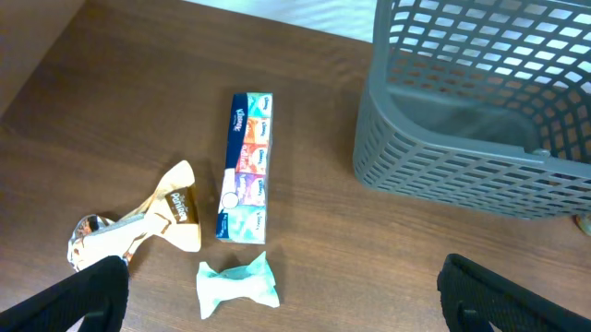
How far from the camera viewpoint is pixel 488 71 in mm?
545

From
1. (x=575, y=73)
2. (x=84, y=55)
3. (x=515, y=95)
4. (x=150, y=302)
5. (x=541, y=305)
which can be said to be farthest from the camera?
(x=84, y=55)

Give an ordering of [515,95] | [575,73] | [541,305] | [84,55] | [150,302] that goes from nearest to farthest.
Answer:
[541,305] → [150,302] → [575,73] → [515,95] → [84,55]

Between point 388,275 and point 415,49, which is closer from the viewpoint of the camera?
point 388,275

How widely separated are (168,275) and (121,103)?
1.142ft

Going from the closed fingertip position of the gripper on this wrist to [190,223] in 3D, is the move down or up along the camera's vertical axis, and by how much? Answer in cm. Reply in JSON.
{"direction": "down", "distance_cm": 5.7}

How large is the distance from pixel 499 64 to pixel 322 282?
19.24 inches

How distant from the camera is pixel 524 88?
0.568 meters

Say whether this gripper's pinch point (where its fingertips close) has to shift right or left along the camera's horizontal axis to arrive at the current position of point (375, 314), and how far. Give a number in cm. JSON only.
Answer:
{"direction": "right", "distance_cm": 12.7}

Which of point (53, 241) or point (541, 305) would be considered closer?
point (541, 305)

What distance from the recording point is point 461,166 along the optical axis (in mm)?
342

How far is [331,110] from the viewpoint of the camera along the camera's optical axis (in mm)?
617

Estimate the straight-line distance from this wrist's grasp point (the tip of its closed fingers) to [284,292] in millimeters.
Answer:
419

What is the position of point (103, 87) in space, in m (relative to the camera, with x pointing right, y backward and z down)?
(-0.388, -0.599, -0.160)

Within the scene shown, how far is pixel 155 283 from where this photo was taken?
46.9cm

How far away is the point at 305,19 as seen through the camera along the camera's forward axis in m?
0.684

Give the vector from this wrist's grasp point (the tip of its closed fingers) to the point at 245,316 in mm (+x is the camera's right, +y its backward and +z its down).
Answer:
(-78, -366, 199)

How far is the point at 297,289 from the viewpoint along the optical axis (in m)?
0.482

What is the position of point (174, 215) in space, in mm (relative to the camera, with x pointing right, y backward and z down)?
(-192, -469, 76)

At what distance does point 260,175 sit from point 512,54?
0.471 metres

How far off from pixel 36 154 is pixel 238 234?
41.0 cm

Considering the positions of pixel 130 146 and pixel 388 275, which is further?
pixel 130 146

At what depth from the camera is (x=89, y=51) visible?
63.0cm

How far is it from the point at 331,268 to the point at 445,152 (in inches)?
11.03

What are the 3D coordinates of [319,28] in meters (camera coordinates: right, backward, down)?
(0.052, -0.694, -0.322)

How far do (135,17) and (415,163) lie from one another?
687mm

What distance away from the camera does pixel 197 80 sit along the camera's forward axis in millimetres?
621
